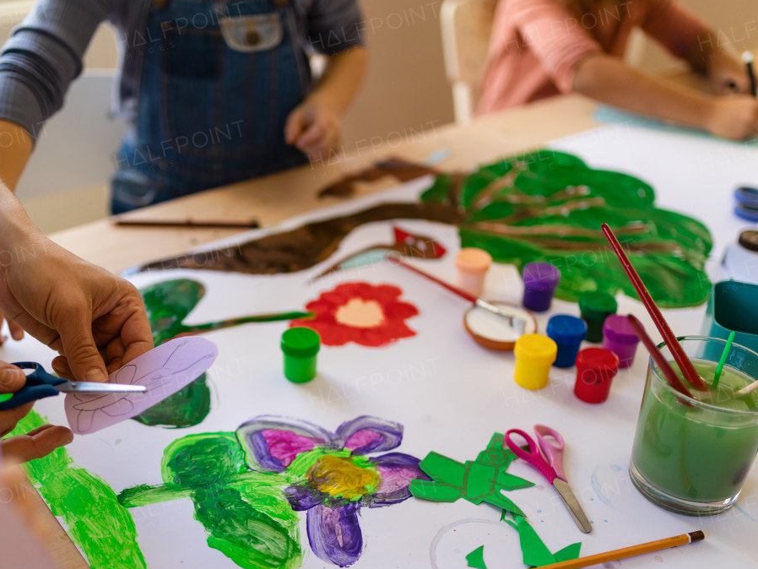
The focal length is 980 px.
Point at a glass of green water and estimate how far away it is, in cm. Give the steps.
Position in the image: (703, 429)
Opposite edges: (666, 509), (742, 347)
Apparent size = √((742 − 666)² + (509 − 347)²) = 179 px
Real size ≈ 13.1 cm
Distance from the camera = focal length × real size ÷ apparent size = 980 × 13.1 ÷ 179 = 71.7 cm
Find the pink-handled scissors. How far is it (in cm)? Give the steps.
Position in the image: (549, 466)
Opposite edges: (522, 430), (591, 530)
Apparent size = √((591 − 522)² + (530 − 430)²) = 121 px
Real size ≈ 9.5 cm
Distance from the camera = focal length × real size ÷ apparent size = 980 × 9.5 ÷ 121 = 76.9 cm
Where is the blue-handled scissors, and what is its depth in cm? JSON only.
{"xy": [47, 387], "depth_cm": 71.9}
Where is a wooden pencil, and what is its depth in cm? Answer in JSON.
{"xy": [604, 556], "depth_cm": 68.7}
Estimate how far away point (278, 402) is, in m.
0.834
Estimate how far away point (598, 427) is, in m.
0.811
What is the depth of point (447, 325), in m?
0.932
